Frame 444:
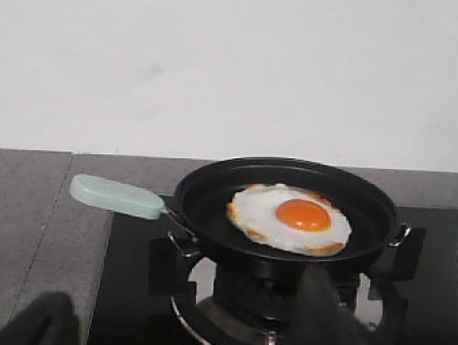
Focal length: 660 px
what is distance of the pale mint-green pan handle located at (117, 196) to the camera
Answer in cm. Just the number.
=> 42.6
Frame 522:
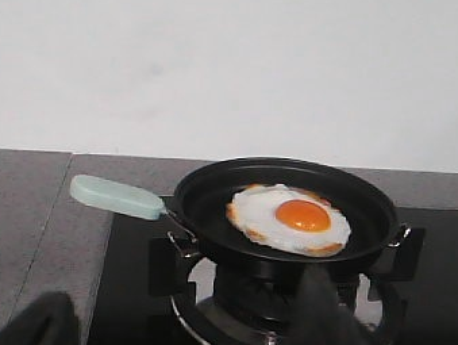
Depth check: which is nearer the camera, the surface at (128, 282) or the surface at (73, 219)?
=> surface at (128, 282)
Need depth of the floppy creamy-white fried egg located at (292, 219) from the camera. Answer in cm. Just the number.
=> 48.5
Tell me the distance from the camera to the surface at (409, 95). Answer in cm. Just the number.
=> 74.6
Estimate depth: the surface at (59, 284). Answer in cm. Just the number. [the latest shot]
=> 52.4
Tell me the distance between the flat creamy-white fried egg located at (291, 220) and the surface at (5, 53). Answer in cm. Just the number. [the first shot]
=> 38.6
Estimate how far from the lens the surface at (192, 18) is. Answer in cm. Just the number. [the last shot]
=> 69.0
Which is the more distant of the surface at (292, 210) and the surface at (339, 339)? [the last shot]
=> surface at (292, 210)
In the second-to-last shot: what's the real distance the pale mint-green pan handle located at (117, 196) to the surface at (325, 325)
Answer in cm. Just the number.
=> 32.7
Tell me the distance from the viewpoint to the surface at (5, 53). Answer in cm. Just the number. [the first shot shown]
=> 69.4
